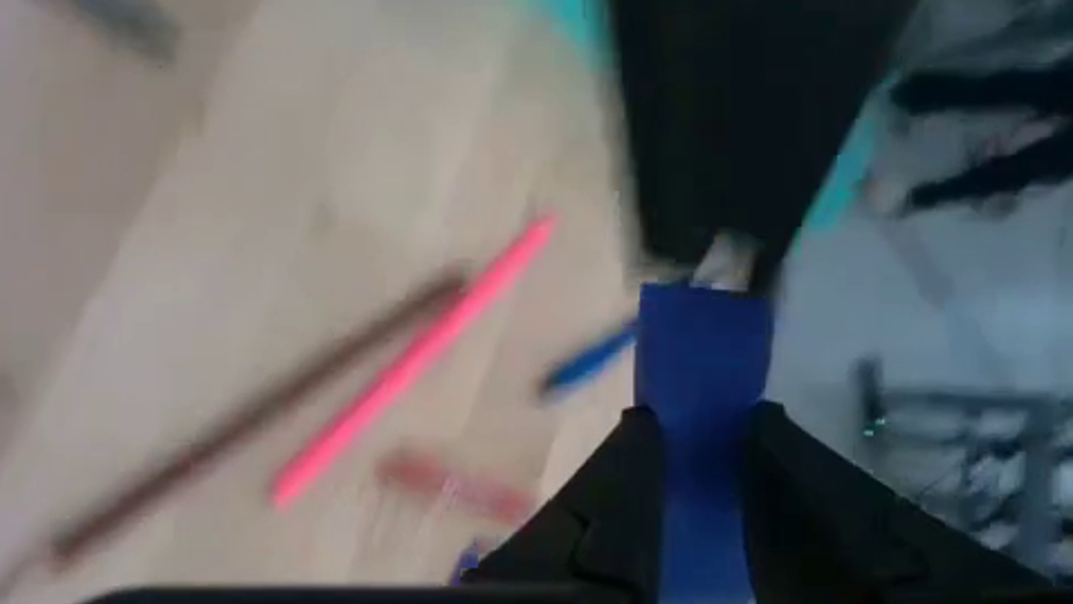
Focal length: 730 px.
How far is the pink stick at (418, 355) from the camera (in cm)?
30.3
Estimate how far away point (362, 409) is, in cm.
26.3
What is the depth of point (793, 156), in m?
0.088
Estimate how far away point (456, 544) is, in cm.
29.7
